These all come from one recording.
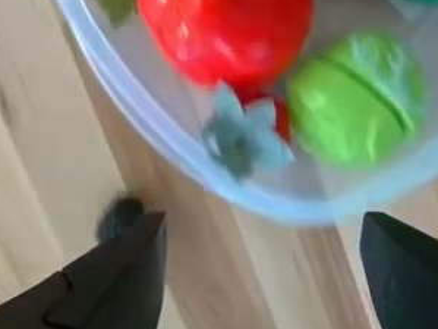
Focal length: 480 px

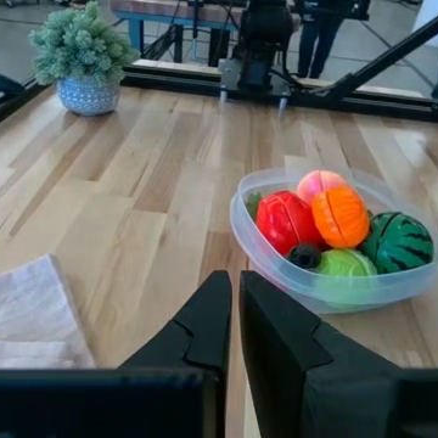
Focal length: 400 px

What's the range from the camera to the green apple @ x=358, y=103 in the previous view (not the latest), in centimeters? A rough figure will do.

17 cm.

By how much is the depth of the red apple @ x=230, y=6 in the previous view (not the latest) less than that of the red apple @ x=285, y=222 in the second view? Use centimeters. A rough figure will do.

18 cm.

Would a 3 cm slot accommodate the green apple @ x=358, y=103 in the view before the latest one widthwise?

No.

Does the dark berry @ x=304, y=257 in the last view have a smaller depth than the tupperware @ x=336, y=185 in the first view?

No.

